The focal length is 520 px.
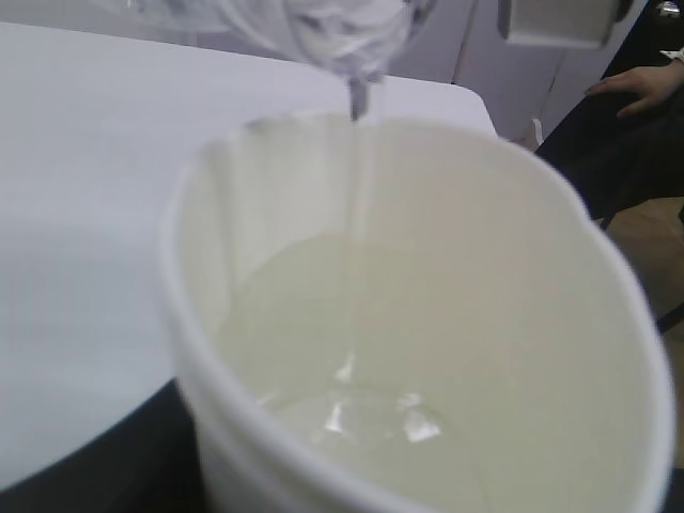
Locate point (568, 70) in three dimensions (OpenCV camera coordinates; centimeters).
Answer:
(54.0, -40.4, 126.8)

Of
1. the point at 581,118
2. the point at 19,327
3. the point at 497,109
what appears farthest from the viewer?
the point at 497,109

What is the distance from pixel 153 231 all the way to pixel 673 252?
159.5 centimetres

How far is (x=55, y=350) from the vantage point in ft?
0.744

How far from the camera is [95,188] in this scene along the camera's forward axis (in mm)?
319

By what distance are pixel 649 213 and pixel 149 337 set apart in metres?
1.759

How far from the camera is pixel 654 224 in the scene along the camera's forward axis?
160.0 centimetres

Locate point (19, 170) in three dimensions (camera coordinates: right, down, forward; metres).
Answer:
(-0.196, -0.042, 0.323)

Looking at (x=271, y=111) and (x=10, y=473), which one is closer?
(x=10, y=473)

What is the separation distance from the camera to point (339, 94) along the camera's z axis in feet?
1.557

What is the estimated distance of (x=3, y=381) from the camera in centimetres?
21.2

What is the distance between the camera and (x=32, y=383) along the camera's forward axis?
213mm

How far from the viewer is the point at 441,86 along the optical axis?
52.1cm

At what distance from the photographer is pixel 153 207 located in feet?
1.021

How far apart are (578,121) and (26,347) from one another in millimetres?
1040

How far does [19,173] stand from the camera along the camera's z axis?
12.62 inches

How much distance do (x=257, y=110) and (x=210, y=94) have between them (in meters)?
0.045

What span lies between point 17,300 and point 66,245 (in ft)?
0.136

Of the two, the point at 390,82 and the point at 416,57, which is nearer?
the point at 390,82

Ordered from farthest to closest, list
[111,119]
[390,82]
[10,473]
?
[390,82]
[111,119]
[10,473]

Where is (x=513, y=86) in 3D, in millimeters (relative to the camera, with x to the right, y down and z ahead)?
(417, -372, 1287)

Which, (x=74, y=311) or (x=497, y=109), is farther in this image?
(x=497, y=109)

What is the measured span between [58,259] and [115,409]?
10.0 centimetres
